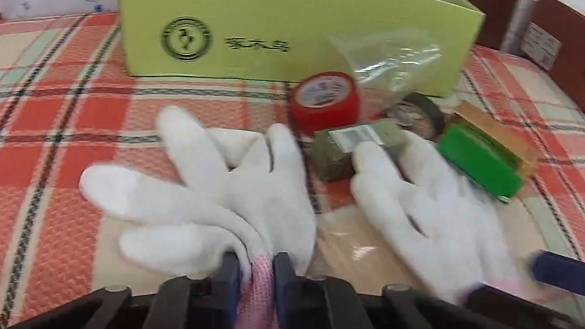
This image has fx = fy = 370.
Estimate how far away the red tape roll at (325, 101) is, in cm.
24.0
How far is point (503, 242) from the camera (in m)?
0.177
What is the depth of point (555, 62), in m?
0.386
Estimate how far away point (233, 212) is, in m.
0.162
